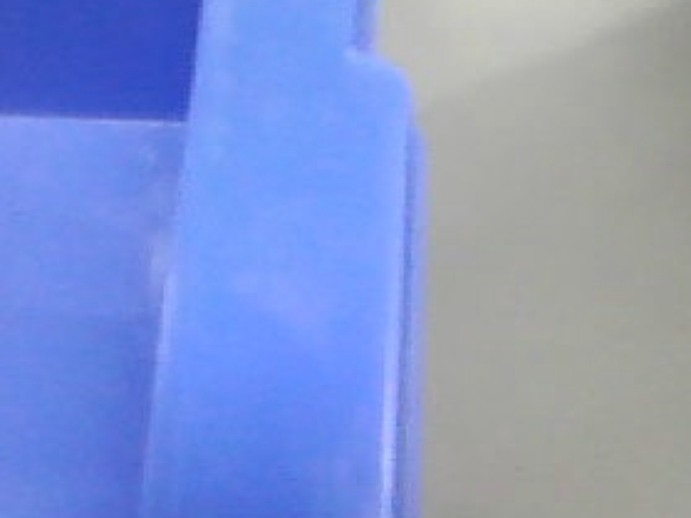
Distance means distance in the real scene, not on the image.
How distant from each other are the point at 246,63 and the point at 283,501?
4.4 cm

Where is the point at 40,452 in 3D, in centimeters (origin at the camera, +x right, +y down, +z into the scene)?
(-6.9, 4.4, 27.3)

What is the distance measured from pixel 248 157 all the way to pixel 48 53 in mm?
189

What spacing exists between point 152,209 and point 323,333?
0.647 feet

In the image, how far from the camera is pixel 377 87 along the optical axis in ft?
0.39

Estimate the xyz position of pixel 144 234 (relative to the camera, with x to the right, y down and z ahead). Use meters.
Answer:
(-0.049, -0.006, 0.296)

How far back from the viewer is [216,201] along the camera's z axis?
11.4 centimetres

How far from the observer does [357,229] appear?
0.370 feet

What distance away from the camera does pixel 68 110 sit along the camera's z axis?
1.017 ft

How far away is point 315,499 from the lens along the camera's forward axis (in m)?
0.10

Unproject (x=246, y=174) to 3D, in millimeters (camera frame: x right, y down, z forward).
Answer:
(-9, -8, 115)

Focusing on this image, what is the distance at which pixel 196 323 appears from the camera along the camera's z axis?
4.27 inches

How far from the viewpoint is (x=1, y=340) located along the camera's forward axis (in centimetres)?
28.5

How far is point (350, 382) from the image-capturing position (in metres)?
0.10

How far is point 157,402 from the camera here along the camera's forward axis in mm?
104
